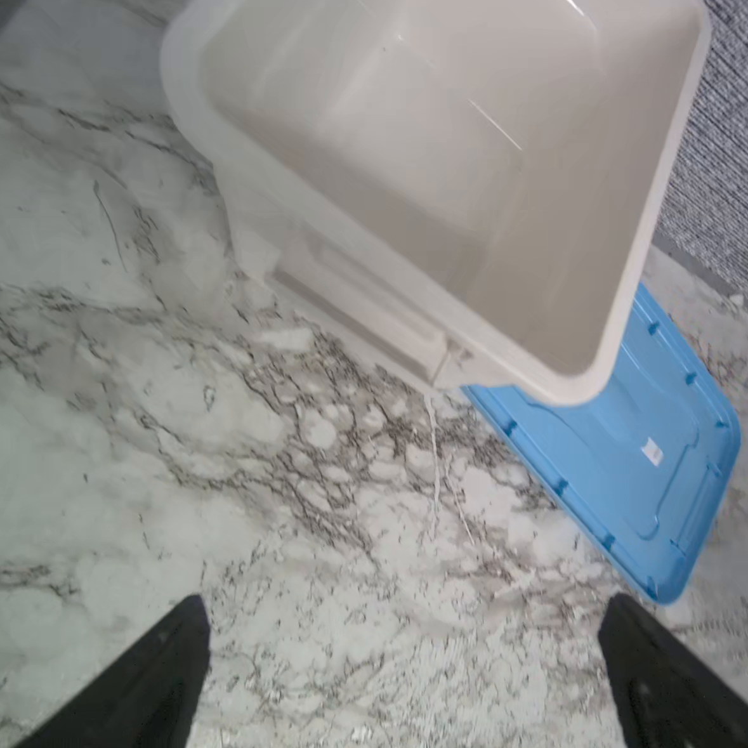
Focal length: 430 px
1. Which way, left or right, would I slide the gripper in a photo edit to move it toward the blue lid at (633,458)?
Right.
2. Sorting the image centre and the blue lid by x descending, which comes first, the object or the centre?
The object.
